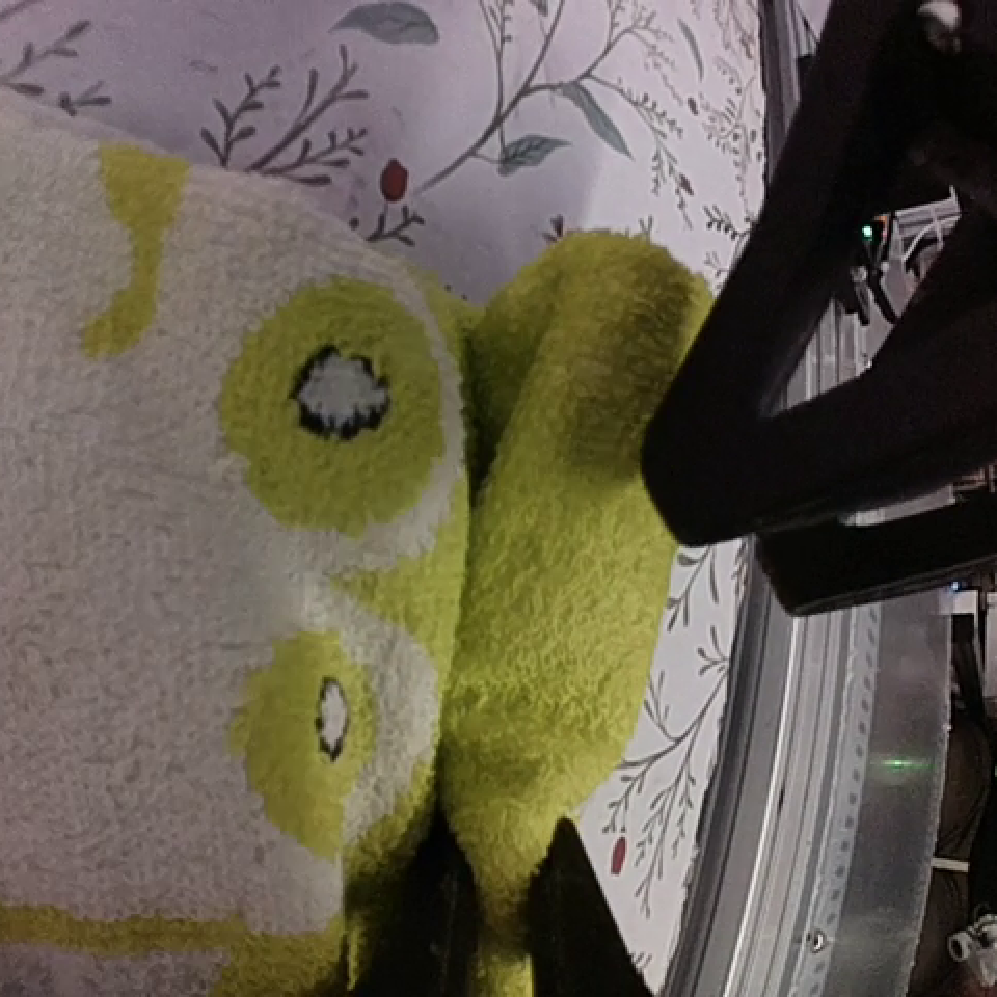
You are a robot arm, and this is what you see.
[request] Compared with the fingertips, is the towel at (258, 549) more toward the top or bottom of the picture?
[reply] Top.
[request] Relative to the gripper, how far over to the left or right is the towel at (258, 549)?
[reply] Left by 0.9 inches.
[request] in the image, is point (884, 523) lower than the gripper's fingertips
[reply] No.
